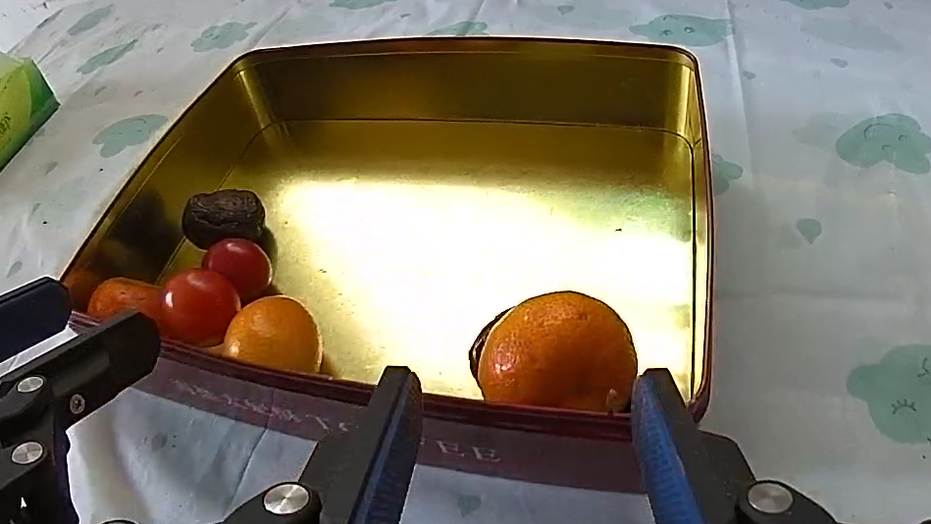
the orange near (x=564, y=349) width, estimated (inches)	1.6
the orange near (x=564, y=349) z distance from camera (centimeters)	14.7
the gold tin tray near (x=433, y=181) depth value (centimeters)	27.9
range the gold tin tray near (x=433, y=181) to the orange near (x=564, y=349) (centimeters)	15.2
